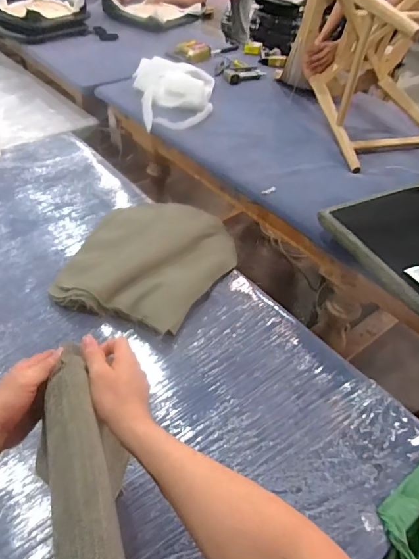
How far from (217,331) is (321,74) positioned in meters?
1.220

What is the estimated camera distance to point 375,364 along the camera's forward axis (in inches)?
72.10

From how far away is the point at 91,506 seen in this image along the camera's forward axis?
36.4 centimetres

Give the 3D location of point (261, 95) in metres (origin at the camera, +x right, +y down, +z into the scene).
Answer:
(0.220, -0.811, 1.928)

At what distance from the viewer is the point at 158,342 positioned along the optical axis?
3.381ft

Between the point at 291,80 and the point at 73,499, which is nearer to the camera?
the point at 73,499

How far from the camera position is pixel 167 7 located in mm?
2497

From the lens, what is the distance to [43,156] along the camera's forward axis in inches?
63.68

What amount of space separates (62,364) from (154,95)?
59.60 inches

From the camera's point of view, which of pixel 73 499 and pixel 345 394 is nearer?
pixel 73 499

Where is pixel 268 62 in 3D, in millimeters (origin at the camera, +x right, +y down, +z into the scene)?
(277, -1053, 2133)

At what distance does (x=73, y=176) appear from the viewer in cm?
157.6

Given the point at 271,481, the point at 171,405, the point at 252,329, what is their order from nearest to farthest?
the point at 271,481, the point at 171,405, the point at 252,329

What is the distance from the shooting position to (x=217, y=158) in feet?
4.854

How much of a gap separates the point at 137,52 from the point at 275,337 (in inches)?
71.90

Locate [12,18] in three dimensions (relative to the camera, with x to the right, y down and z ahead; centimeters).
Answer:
(-104.5, -137.7, 216.6)

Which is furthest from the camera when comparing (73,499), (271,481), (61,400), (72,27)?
(72,27)

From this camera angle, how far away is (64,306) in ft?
3.608

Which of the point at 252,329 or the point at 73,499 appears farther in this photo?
the point at 252,329

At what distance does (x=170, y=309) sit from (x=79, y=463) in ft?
2.252

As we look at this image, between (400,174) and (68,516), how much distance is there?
56.79 inches

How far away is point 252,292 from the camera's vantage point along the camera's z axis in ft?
4.120

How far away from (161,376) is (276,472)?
1.074 feet
